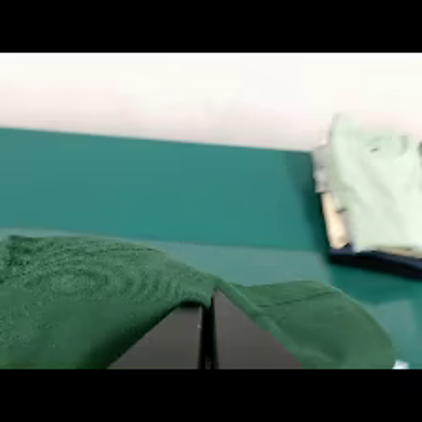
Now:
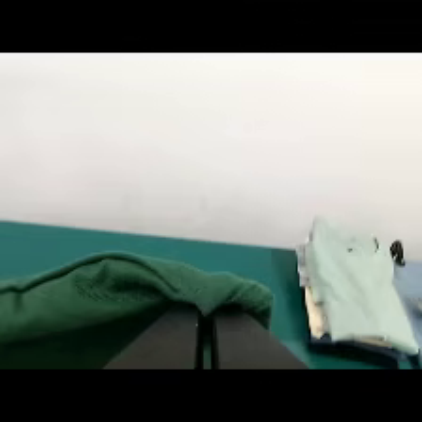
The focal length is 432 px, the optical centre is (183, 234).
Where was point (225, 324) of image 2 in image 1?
on the gripper
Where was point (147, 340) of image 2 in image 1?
on the gripper
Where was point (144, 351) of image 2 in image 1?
on the gripper
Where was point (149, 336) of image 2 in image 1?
on the gripper
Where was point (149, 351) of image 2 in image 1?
on the gripper
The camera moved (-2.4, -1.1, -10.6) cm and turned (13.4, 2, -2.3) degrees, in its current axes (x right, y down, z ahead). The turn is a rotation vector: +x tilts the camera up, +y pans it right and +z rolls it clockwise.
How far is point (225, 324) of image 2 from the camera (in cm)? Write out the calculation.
Same point in image 1: it moves with the camera, so can't triangulate
Estimated depth ≈ 12.9 cm
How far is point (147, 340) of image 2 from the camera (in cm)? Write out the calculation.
Same point in image 1: it moves with the camera, so can't triangulate
Estimated depth ≈ 11.9 cm
